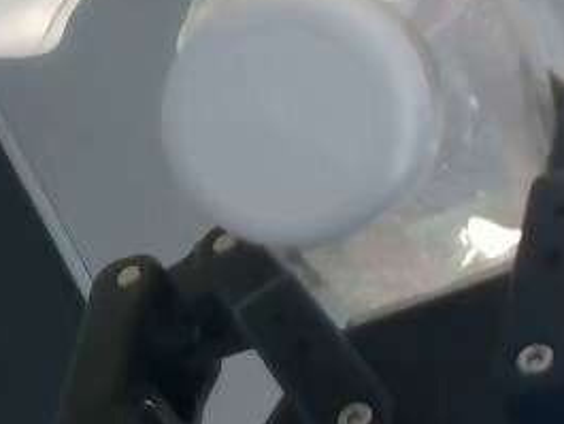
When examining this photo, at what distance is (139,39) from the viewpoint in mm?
1302

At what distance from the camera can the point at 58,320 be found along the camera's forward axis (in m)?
1.303

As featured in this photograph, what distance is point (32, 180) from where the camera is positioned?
1.354m

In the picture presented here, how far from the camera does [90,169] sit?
4.440 feet
